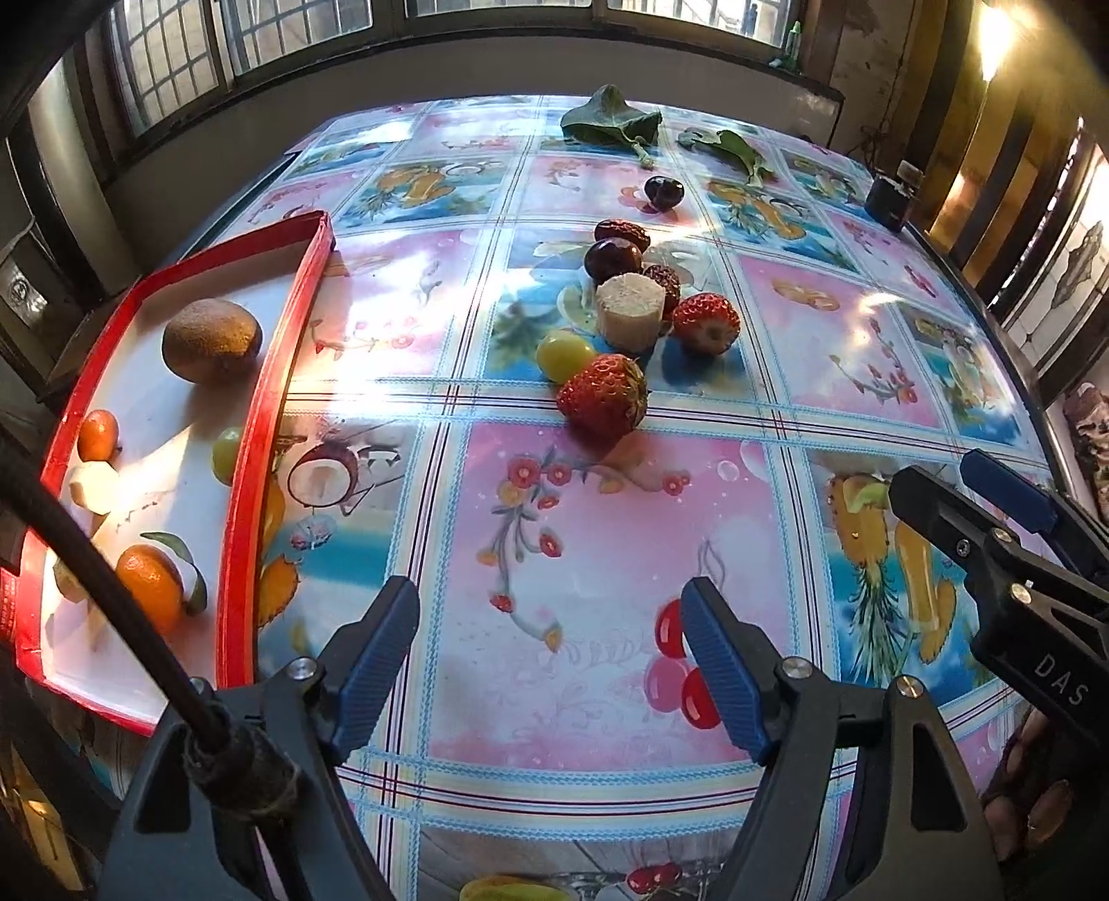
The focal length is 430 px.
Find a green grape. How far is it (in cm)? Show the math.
Position in the image: (563, 351)
Edges: (543, 373), (580, 336)
Size in pixels = √((580 − 543)² + (373 − 336)²) = 52 px
True size ≈ 2.1 cm
Distance from the camera = focal length × true size / size in pixels = 430 × 2.1 / 52 = 17.4 cm
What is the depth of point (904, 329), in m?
0.21
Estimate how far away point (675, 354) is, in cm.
18.5
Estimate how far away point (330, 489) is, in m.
0.15
